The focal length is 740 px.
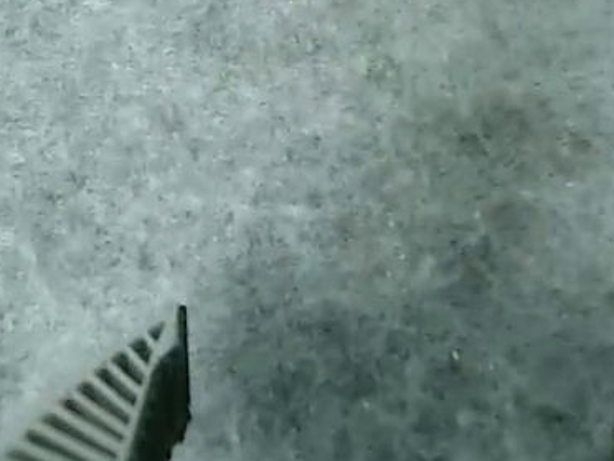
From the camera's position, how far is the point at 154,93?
160 mm

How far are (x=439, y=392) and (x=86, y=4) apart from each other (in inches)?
4.44

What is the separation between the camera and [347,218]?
15.3cm

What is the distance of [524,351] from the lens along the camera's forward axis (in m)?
0.15

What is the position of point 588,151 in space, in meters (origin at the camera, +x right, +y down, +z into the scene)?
(0.058, -0.016, 0.157)

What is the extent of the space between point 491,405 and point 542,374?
0.46 inches

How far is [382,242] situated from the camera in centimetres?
15.2

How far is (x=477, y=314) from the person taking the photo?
14.9 cm

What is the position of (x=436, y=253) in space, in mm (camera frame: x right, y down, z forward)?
(26, 5, 152)

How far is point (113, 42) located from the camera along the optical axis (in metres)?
0.16

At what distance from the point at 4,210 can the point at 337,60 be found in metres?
0.08

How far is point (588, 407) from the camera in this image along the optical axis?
0.476 ft

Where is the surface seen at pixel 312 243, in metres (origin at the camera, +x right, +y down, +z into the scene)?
(0.001, 0.003, 0.152)

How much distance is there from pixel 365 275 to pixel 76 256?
0.195 feet

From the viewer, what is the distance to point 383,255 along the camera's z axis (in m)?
0.15

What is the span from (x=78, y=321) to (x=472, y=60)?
10.0 centimetres

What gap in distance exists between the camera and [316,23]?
0.535 ft

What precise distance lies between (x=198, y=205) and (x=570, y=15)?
0.297ft
